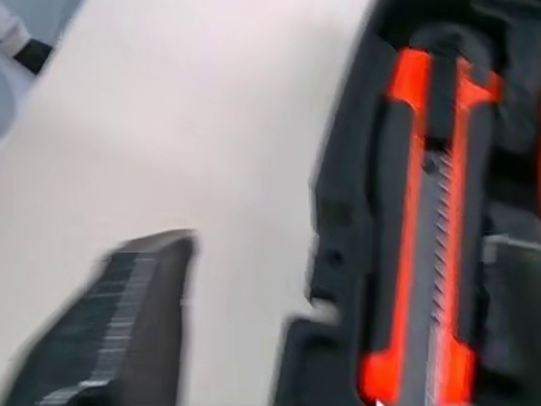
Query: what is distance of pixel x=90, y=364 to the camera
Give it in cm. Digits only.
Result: 6.6
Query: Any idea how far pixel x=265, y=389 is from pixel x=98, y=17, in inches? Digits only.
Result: 5.7
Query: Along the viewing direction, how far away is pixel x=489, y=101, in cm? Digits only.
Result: 20.0
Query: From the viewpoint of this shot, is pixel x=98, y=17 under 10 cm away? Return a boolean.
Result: false
